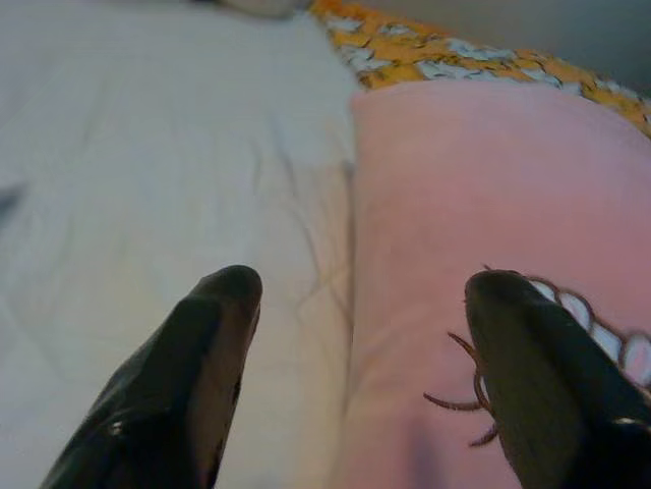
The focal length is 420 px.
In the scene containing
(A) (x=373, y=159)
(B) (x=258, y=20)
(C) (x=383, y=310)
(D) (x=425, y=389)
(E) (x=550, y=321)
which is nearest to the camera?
(E) (x=550, y=321)

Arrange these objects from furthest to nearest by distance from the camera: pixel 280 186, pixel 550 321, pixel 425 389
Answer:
pixel 280 186 → pixel 425 389 → pixel 550 321

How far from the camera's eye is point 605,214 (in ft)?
0.811

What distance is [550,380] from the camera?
0.220ft

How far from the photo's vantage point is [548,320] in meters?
0.076

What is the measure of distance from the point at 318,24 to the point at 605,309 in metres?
1.009

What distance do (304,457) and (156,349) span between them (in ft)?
0.673

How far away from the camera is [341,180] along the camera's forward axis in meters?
0.478

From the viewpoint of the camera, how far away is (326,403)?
0.268 m

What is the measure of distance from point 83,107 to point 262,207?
10.72 inches

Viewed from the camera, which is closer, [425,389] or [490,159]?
[425,389]

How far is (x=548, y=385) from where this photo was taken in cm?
6.8

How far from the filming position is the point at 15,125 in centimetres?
43.1

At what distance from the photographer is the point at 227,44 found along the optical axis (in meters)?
0.804

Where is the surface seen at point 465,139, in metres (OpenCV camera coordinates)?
(0.101, -0.081, 0.311)

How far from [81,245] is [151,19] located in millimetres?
704

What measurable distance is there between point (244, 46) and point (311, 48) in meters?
0.141

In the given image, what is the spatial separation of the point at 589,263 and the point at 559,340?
0.183 metres

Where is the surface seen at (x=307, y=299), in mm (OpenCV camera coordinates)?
(-18, 40, 331)

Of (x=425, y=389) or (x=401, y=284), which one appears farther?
(x=401, y=284)

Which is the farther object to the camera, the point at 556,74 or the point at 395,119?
the point at 556,74

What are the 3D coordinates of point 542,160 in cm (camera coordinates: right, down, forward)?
(14.6, -6.0, 28.6)

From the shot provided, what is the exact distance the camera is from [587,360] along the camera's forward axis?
0.217 ft
